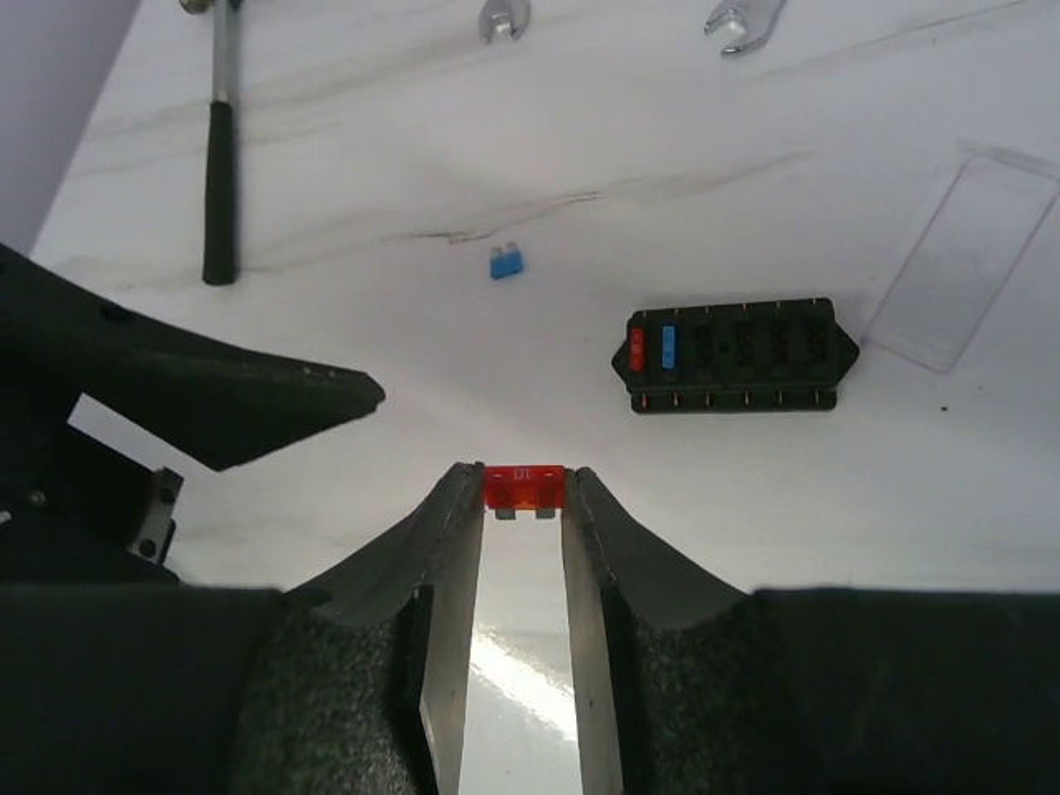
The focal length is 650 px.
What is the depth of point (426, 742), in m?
0.066
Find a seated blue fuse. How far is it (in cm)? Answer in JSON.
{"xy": [666, 346], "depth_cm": 29.2}
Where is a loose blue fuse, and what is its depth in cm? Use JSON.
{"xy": [509, 264], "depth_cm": 36.8}
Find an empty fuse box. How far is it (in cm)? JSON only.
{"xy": [741, 355], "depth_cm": 28.9}
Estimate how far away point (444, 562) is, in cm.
9.0
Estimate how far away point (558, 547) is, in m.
0.335
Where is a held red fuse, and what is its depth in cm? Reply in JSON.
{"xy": [525, 484], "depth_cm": 14.2}
